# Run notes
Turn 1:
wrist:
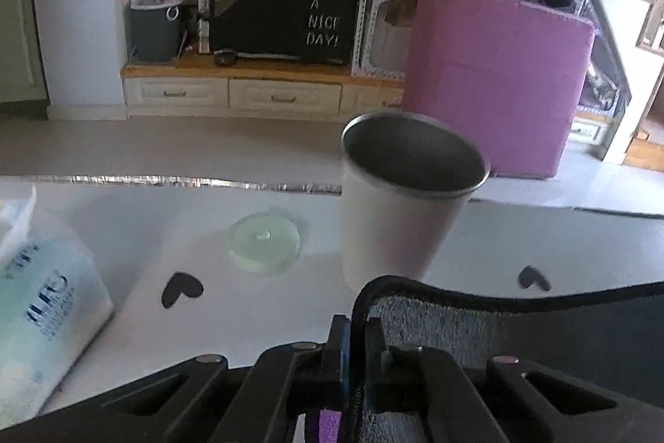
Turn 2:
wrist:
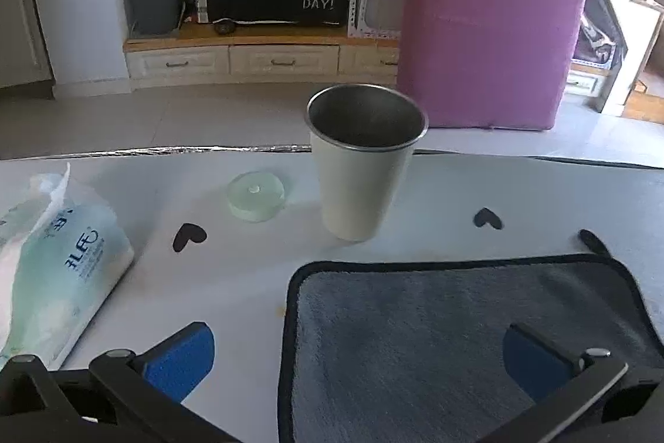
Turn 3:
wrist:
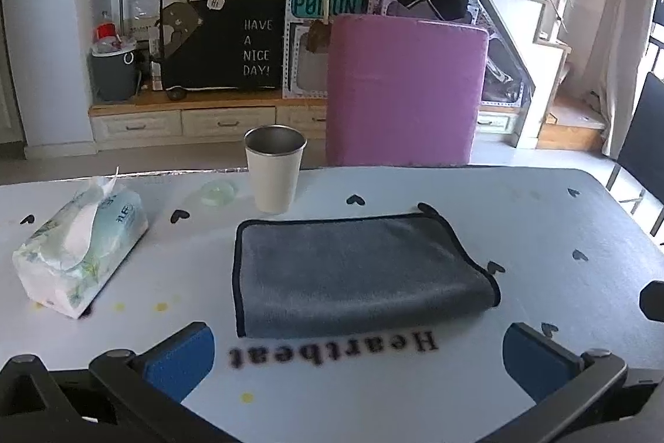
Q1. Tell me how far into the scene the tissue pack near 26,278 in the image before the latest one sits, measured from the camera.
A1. The z-distance from the camera to the tissue pack near 26,278 in the image before the latest one is 217 millimeters.

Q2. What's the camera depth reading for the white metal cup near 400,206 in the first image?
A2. The estimated depth of the white metal cup near 400,206 in the first image from the camera is 219 millimeters.

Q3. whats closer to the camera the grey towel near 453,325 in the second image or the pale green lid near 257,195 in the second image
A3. In the depth comparison of the grey towel near 453,325 in the second image and the pale green lid near 257,195 in the second image, the closer one is the grey towel.

